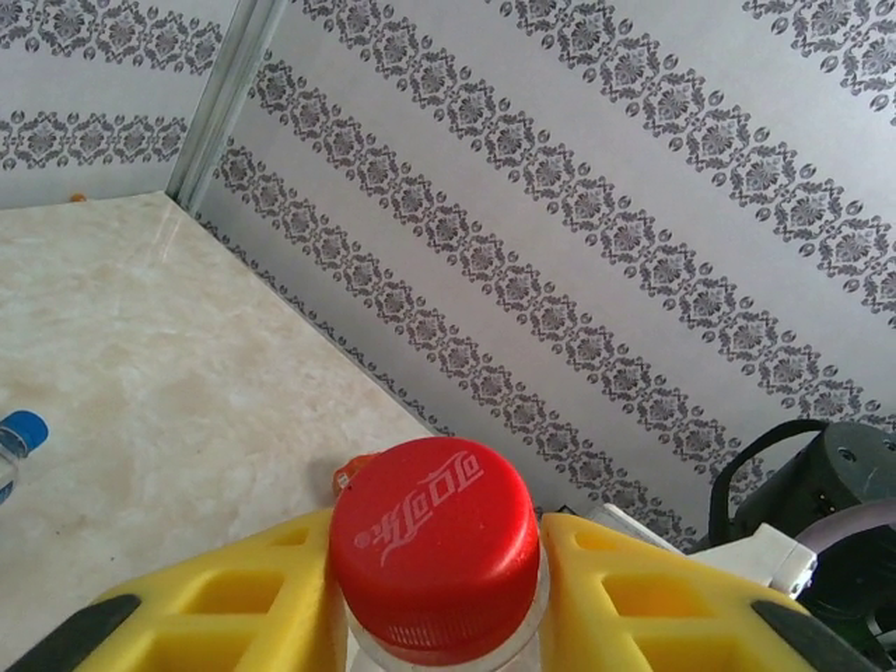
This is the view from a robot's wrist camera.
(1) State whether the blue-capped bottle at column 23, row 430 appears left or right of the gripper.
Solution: Left.
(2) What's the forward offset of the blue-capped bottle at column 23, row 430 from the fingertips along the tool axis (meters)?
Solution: 0.256m.
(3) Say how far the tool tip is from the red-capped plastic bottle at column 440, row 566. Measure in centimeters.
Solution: 2.4cm.
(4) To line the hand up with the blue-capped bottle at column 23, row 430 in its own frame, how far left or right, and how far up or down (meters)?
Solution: Left: 0.305m, down: 0.161m.
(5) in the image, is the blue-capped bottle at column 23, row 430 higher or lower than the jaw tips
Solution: Higher.
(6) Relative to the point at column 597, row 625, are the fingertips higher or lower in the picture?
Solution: Higher.
